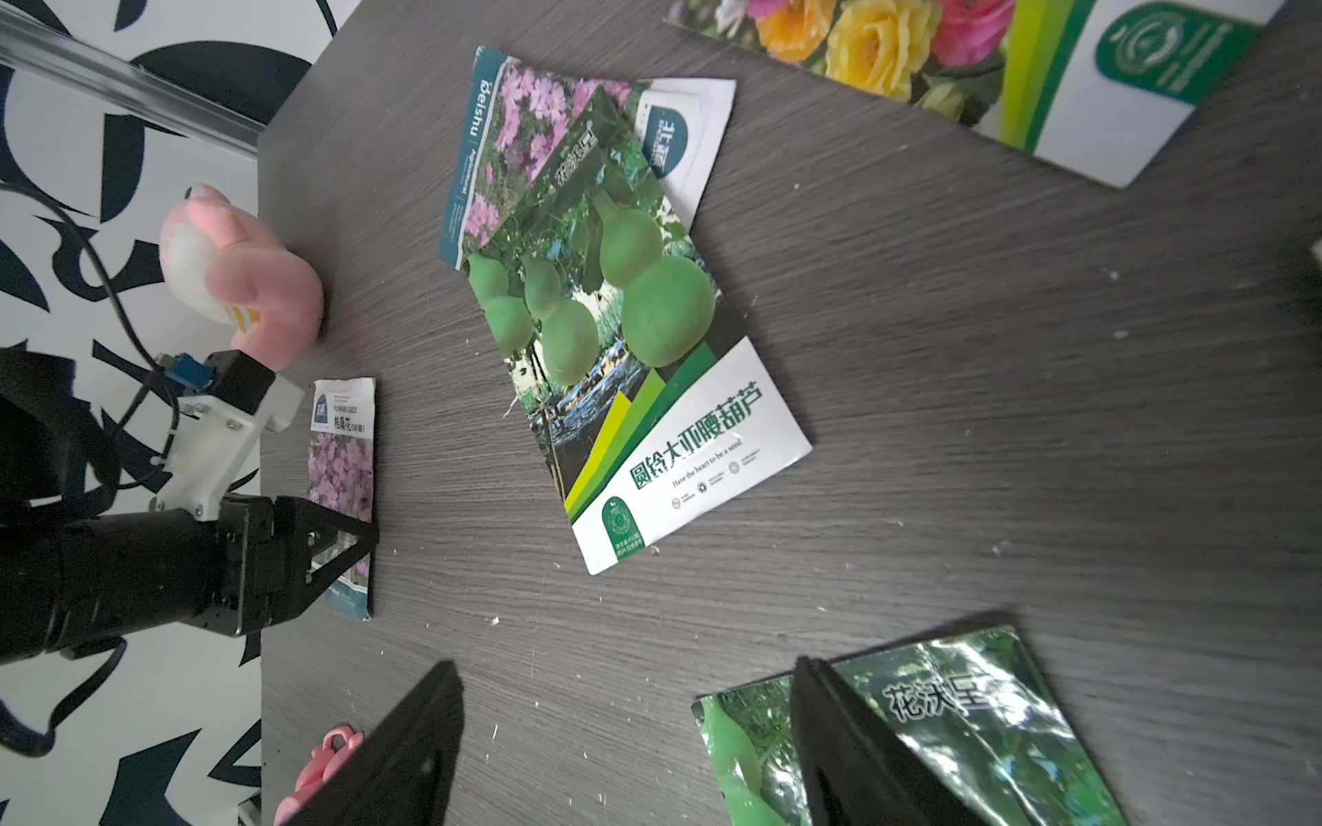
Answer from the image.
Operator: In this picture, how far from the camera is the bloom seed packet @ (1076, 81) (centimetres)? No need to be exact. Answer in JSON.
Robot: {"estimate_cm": 12}
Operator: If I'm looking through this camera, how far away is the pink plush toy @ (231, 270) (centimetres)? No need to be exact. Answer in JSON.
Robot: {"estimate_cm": 34}
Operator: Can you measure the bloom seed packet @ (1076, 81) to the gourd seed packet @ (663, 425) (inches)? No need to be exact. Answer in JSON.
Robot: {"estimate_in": 6}
